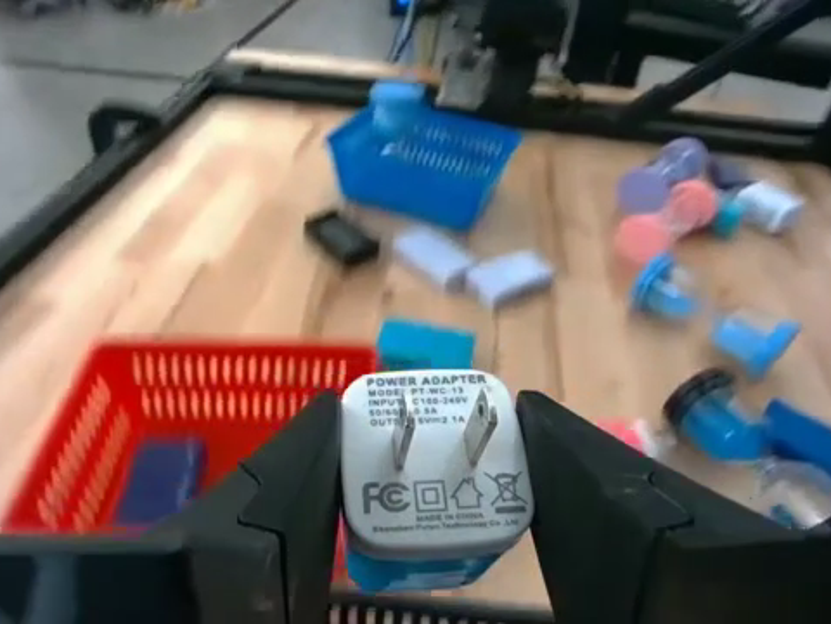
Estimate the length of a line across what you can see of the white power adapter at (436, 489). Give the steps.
Physical size: about 3.9 cm
Endpoints: (432, 372), (441, 588)
Size in pixels = sqrt((441 - 432)^2 + (588 - 372)^2) = 216 px
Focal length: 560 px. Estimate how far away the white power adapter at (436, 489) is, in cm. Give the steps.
Distance from the camera = focal length * physical size / size in pixels = 560 * 3.9 / 216 = 10.1 cm
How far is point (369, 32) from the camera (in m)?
3.615
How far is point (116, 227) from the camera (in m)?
0.474
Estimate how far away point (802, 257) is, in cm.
48.5
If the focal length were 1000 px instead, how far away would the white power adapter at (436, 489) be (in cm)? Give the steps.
Distance from the camera = focal length * physical size / size in pixels = 1000 * 3.9 / 216 = 18.1 cm
